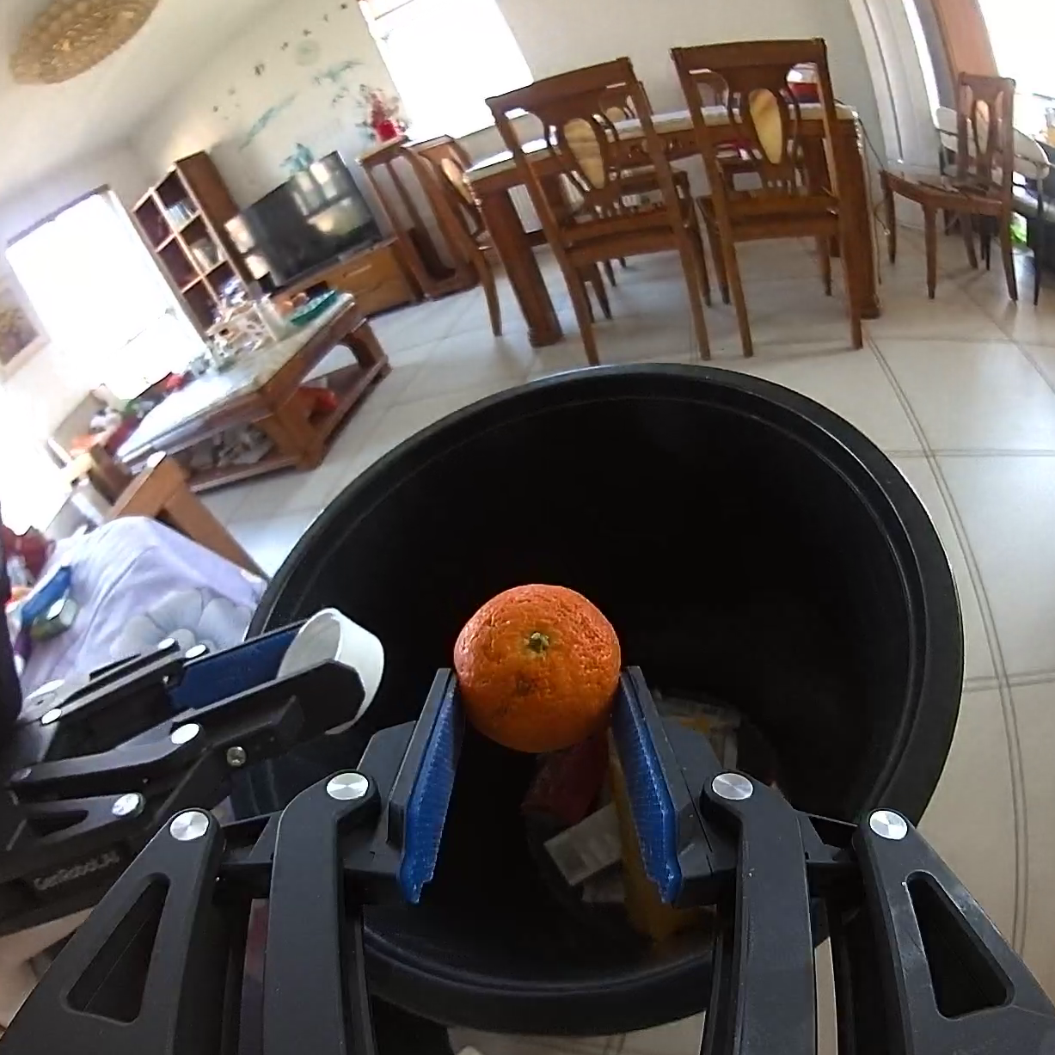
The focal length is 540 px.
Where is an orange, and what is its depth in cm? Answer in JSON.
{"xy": [536, 665], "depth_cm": 11.1}
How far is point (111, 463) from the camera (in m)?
2.451
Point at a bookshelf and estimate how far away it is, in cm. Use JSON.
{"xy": [187, 235], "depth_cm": 304.1}
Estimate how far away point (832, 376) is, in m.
1.329
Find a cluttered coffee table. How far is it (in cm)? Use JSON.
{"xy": [272, 381], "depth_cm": 177.1}
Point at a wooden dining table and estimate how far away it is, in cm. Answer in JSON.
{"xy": [676, 146], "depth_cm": 124.9}
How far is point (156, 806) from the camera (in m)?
0.098
